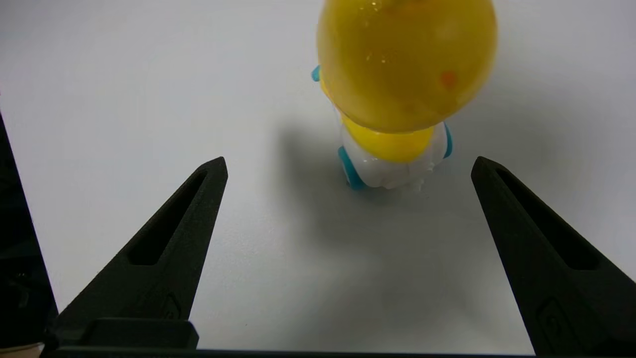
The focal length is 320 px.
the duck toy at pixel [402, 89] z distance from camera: 8.6 cm
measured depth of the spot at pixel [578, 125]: 19.1 cm
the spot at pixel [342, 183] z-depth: 19.6 cm
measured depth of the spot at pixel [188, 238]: 9.3 cm
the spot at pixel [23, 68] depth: 21.6 cm
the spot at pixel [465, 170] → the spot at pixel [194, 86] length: 17.7 cm
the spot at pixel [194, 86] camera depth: 20.8 cm
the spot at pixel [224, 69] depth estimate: 20.8 cm
